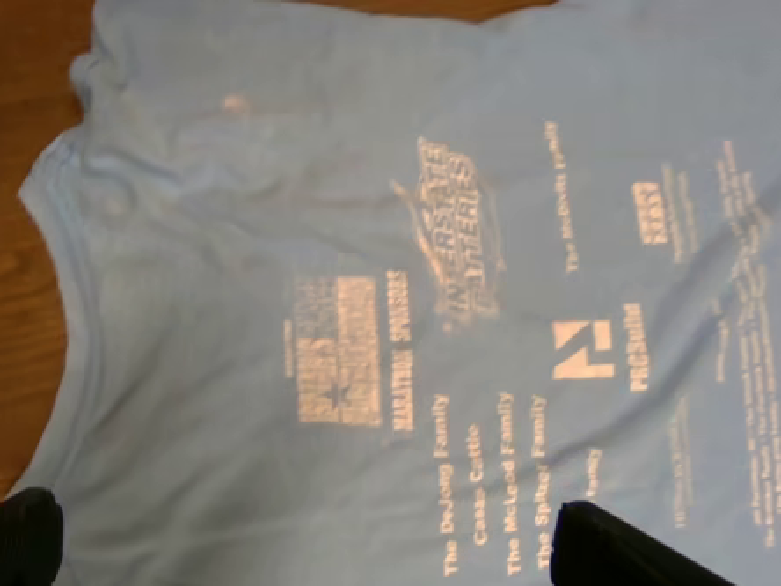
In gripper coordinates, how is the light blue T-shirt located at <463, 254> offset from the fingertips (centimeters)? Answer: 9.5 centimeters right, then 4.9 centimeters down, then 26.8 centimeters forward
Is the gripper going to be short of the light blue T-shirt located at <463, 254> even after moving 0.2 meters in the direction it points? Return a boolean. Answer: true
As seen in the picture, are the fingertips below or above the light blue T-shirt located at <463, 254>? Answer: below
